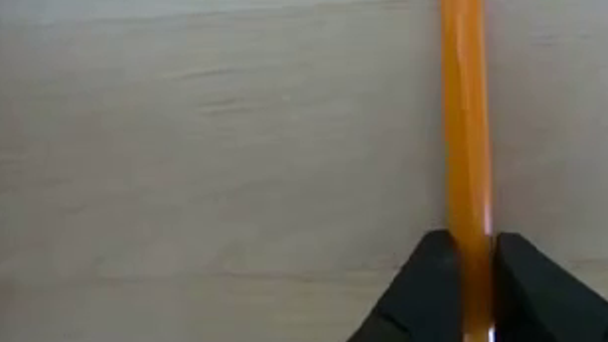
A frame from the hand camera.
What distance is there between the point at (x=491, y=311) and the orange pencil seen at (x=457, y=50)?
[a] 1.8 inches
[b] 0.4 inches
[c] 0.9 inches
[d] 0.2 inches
a
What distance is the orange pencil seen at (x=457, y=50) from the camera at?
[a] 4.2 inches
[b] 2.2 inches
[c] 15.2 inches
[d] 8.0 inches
a
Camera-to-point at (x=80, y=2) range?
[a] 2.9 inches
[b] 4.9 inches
b
